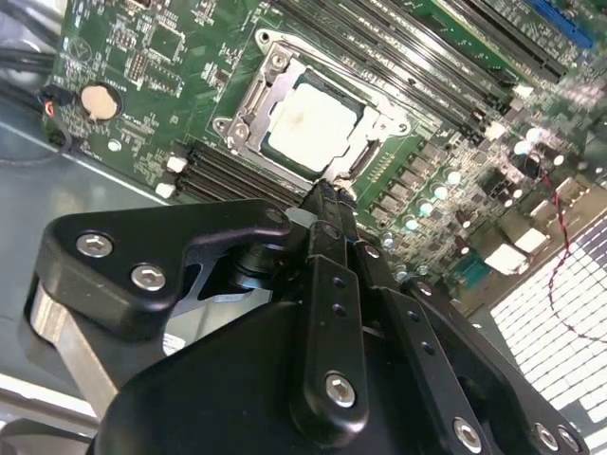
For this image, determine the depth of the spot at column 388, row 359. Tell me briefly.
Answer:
Around 84 mm.
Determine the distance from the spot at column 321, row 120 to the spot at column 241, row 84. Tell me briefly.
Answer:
Best guess: 50 mm.
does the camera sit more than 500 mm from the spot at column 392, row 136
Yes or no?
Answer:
No.
